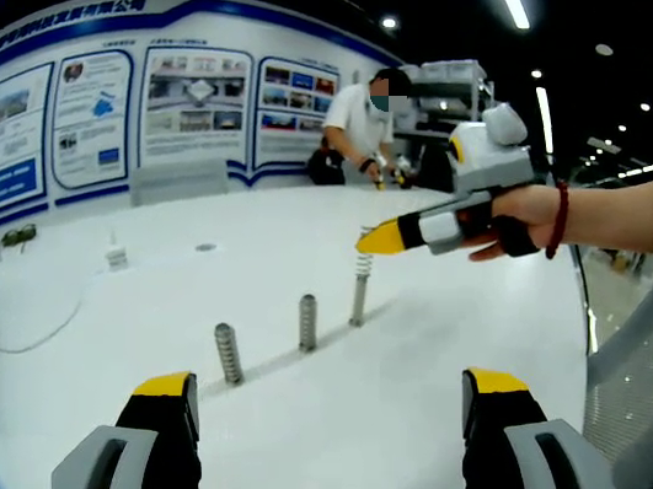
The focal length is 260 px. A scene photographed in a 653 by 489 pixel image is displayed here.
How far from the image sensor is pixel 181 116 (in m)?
1.662

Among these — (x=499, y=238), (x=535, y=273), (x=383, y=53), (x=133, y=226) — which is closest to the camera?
(x=499, y=238)

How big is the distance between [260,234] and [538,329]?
0.542m

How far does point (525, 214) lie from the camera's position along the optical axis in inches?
6.96

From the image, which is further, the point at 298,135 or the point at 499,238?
the point at 298,135

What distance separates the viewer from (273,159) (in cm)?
236.6

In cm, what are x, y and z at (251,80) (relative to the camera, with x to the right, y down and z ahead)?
(-66.3, -146.7, 192.2)

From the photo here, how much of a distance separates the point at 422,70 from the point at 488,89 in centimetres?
70.9

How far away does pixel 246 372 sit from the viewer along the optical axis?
199 millimetres

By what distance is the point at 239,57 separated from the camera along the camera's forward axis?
1.755 m

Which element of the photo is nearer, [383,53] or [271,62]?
[271,62]

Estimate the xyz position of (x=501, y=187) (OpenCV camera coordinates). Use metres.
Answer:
(0.149, -0.050, 0.183)

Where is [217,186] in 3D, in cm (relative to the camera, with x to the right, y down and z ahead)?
(-46.8, -25.2, 102.9)

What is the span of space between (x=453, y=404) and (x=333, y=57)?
310.6cm

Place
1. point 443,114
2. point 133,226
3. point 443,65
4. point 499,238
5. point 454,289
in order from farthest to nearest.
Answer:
1. point 443,114
2. point 443,65
3. point 133,226
4. point 454,289
5. point 499,238

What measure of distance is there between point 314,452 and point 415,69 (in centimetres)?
297.1

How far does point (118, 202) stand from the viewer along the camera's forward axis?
1.547 m

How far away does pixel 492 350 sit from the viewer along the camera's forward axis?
0.749 ft

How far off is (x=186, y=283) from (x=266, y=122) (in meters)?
2.224

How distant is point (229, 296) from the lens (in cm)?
31.2

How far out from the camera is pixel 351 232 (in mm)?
601

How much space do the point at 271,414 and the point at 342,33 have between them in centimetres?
333.2

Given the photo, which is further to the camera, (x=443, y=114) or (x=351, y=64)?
(x=443, y=114)
